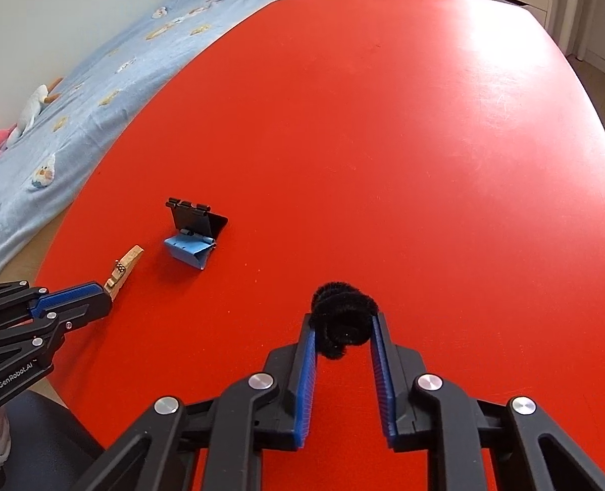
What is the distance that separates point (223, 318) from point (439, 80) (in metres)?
0.264

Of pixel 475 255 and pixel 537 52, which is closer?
pixel 475 255

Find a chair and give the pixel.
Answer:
[34, 430]

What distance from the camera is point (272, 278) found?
177 millimetres

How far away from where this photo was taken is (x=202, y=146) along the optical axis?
0.863 ft

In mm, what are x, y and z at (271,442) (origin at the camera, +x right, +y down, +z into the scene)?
(-9, 49, 67)

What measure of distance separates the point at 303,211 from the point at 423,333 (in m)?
0.104

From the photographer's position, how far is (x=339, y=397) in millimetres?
135

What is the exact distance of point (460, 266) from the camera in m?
0.151

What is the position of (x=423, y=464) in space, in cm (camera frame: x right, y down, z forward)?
(5.2, 10.0, 10.8)

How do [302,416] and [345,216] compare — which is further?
[345,216]

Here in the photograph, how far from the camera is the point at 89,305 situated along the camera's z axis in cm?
16.9

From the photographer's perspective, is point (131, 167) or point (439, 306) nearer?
point (439, 306)

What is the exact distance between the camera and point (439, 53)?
26.4 centimetres

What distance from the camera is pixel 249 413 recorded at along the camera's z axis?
68 millimetres

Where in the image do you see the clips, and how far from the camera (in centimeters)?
(192, 235), 20.3 centimeters

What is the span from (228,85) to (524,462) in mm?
384

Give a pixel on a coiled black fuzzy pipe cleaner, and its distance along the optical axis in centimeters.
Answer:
[343,318], 11.3 centimeters

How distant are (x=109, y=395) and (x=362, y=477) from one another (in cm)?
16.8

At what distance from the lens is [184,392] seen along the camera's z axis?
0.154m
